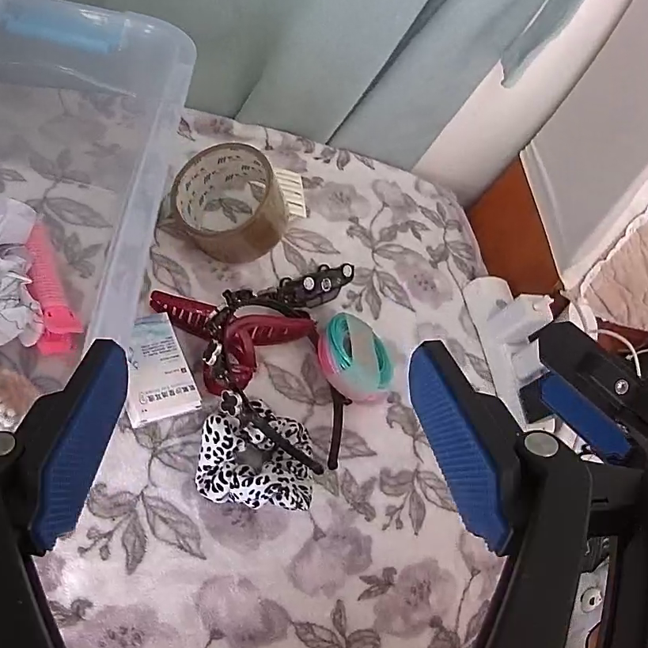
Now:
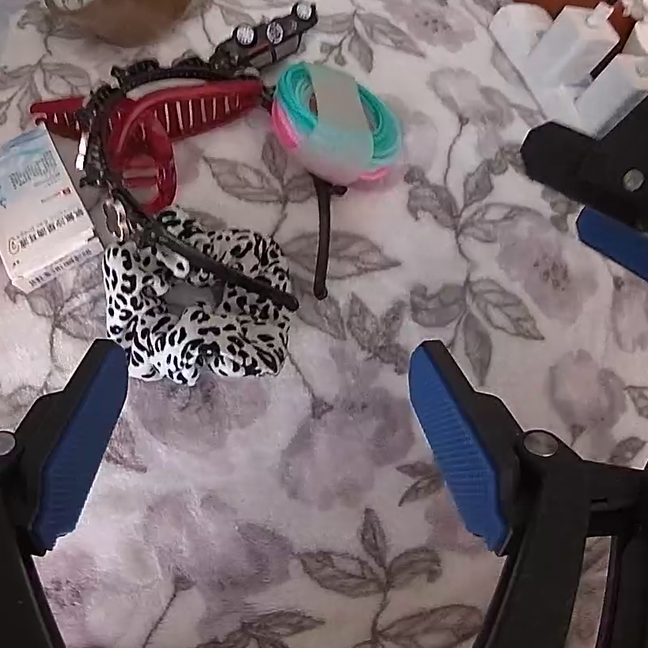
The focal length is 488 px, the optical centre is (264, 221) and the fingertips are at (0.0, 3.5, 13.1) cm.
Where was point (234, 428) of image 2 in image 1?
[265, 539]
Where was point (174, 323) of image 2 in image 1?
[250, 472]
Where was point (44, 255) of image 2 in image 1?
[165, 410]
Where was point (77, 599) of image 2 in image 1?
[138, 641]
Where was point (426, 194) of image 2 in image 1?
[398, 411]
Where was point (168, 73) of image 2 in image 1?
[257, 301]
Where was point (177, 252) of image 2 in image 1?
[259, 429]
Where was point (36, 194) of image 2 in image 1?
[161, 366]
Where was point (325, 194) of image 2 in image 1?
[338, 403]
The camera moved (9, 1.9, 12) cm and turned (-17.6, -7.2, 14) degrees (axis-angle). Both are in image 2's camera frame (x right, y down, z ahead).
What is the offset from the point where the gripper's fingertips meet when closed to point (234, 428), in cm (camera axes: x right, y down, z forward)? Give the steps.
Same point in image 1: (265, 539)
Lens distortion: too large to triangulate
Depth: about 19.6 cm
Right of the camera: about -1.3 cm
Down from the camera: about 8.9 cm
From the fingertips = (right, down, depth) - fingertips = (-1.3, 8.9, 19.6) - (0.0, 3.5, 13.1) = (-1.3, 5.4, 6.5) cm
Between the fingers? no
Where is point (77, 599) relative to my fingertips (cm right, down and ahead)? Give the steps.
Same point in image 1: (138, 641)
Lens distortion: too large to triangulate
Depth: about 15.2 cm
Right of the camera: about -8.1 cm
Down from the camera: about 16.3 cm
From the fingertips = (right, down, depth) - fingertips = (-8.1, 16.3, 15.2) - (0.0, 3.5, 13.1) = (-8.1, 12.8, 2.1) cm
Between the fingers? no
